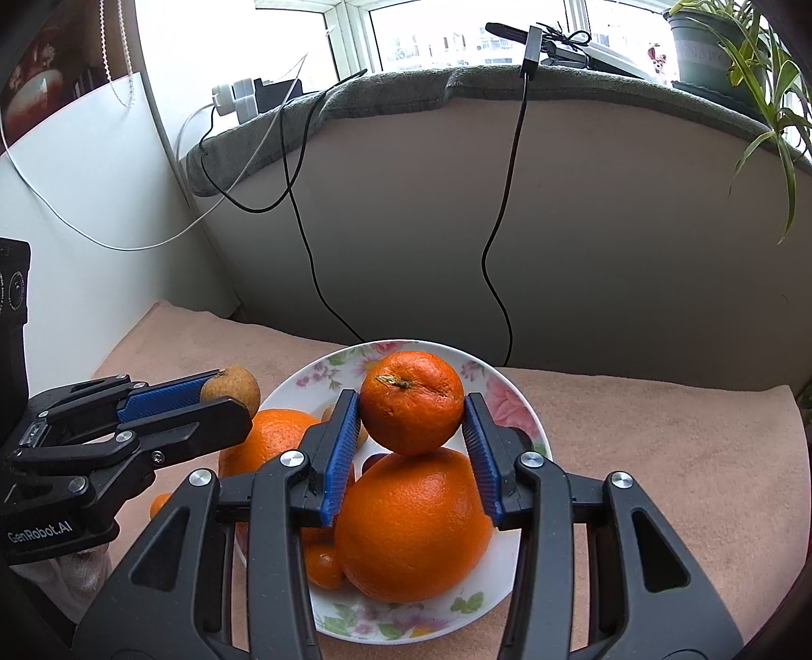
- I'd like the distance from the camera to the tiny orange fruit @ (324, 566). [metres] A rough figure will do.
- The camera is 0.11 metres from the tiny orange fruit @ (324, 566).
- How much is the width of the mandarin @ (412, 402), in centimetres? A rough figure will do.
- 4 centimetres, roughly.
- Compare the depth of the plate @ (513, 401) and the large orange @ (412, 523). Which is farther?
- The plate is more distant.
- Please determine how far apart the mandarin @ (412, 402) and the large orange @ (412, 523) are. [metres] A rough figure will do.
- The distance is about 0.04 metres.
